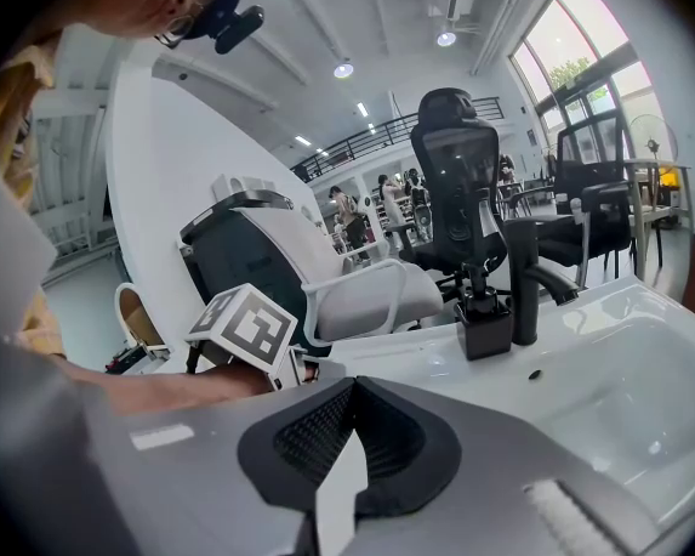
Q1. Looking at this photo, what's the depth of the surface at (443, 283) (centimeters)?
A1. Looks like 103.0 cm.

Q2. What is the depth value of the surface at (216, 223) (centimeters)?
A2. 73.2 cm.

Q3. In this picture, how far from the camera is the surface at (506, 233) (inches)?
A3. Around 7.0 in.

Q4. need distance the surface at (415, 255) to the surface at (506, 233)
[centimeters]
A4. Best guess: 75.2 cm.

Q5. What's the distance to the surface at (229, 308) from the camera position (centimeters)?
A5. Roughly 13.8 cm from the viewpoint.

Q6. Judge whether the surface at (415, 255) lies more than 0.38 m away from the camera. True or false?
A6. True.

